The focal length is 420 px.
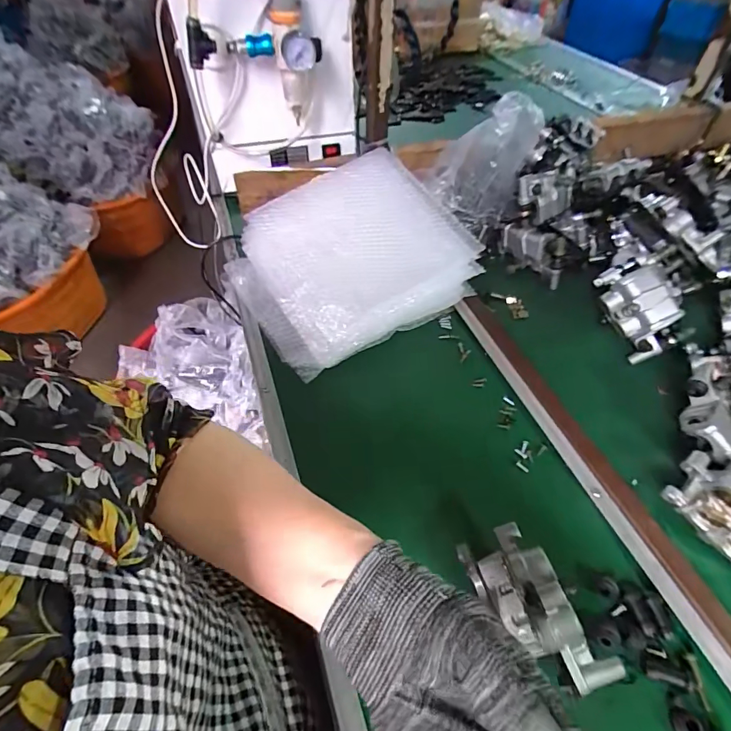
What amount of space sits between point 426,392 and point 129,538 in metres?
0.339

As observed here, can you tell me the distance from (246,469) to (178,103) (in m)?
0.635

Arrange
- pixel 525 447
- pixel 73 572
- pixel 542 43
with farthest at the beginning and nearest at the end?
pixel 542 43, pixel 525 447, pixel 73 572

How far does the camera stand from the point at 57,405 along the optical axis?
208 millimetres

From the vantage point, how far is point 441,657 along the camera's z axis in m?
0.181

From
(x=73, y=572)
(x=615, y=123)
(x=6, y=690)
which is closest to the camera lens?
(x=6, y=690)

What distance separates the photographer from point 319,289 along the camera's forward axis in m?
0.448

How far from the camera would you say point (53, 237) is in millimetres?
1360

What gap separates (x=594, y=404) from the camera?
475mm

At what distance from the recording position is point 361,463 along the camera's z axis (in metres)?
0.442

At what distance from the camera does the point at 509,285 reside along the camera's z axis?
612 mm

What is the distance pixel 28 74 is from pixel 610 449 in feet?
8.494

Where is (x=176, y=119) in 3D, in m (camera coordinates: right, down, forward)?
(-0.311, -0.405, 0.693)

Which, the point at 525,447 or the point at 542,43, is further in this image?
the point at 542,43

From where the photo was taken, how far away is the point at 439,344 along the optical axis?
51.6 centimetres

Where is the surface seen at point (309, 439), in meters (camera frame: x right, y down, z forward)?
(-0.061, 0.081, 0.457)

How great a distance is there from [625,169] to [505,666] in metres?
0.677

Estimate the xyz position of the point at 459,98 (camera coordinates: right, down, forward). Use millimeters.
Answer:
(228, -649, 1025)

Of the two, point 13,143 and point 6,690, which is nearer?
point 6,690

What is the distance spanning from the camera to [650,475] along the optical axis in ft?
1.376

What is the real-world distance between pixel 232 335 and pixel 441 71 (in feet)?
3.070

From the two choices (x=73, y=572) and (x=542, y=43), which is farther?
(x=542, y=43)

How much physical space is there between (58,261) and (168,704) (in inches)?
60.64
